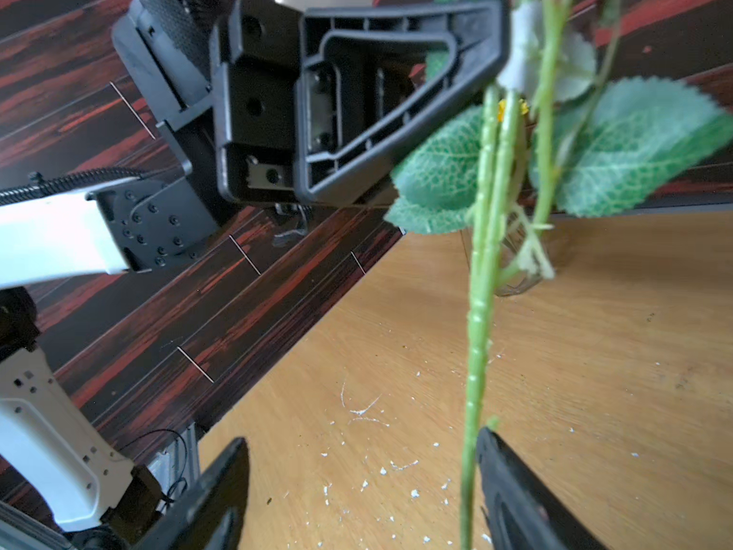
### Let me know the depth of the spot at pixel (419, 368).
Around 47.5 centimeters

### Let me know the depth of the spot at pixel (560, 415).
Around 32.6 centimeters

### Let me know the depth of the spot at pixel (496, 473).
Around 8.7 centimeters

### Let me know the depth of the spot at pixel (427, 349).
Around 49.4 centimeters

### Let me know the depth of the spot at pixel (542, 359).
Around 38.4 centimeters

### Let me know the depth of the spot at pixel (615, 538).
Around 24.4 centimeters

